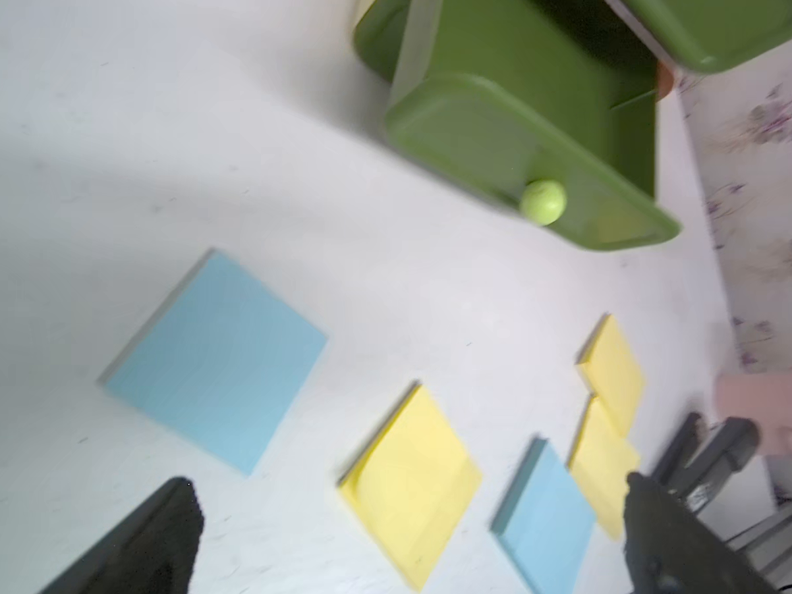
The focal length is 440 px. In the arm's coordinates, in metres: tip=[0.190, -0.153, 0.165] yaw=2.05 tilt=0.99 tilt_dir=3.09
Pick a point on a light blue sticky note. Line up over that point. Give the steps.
Light blue sticky note: pixel (216, 371)
Going straight down, the gripper lands at: (224, 452)
Error right in the image ≈ -0.008 m
Error up in the image ≈ 0.036 m
Image right, in the arm's axes = (cos(yaw), sin(yaw)) = (cos(2.05), sin(2.05)) = (-0.461, 0.887)
Image up, in the arm's axes = (-sin(yaw), cos(yaw)) = (-0.887, -0.461)
Move = error right × image right + error up × image up = -0.008 × (-0.461, 0.887) + 0.036 × (-0.887, -0.461) = (-0.028, -0.024) m
Goal = tip + move = (0.190, -0.153) + (-0.028, -0.024) = (0.162, -0.177) m
Distance to move = √((-0.028)² + (-0.024)²) = 0.037 m
Lined up already (within 0.02 m)? 0.037 ≥ 0.02, so no
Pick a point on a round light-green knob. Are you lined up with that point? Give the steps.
Round light-green knob: pixel (541, 206)
Going straight down, the gripper lands at: (224, 452)
Error right in the image ≈ 0.117 m
Error up in the image ≈ 0.115 m
Image right, in the arm's axes = (cos(yaw), sin(yaw)) = (cos(2.05), sin(2.05)) = (-0.461, 0.887)
Image up, in the arm's axes = (-sin(yaw), cos(yaw)) = (-0.887, -0.461)
Move = error right × image right + error up × image up = 0.117 × (-0.461, 0.887) + 0.115 × (-0.887, -0.461) = (-0.156, 0.051) m
Goal = tip + move = (0.190, -0.153) + (-0.156, 0.051) = (0.034, -0.102) m
Distance to move = √((-0.156)² + 0.051²) = 0.164 m
Lined up (within 0.02 m)? 0.164 ≥ 0.02, so no
